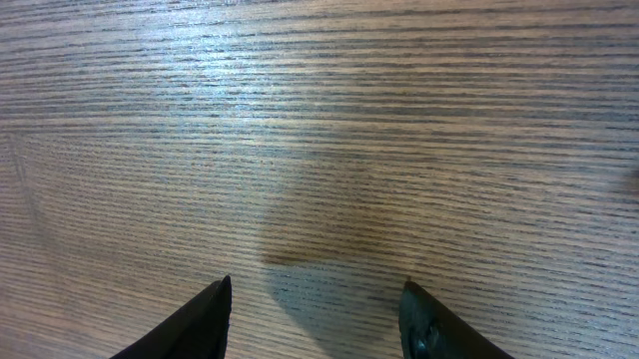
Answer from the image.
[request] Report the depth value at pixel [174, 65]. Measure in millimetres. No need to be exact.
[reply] 94
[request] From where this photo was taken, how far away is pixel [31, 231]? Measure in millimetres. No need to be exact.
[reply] 134
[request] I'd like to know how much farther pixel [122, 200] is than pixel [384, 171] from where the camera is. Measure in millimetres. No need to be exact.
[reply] 28
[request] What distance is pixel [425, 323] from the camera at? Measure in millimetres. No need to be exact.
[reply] 74
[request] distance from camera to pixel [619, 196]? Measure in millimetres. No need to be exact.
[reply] 75
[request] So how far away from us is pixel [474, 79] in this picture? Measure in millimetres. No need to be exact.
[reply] 76
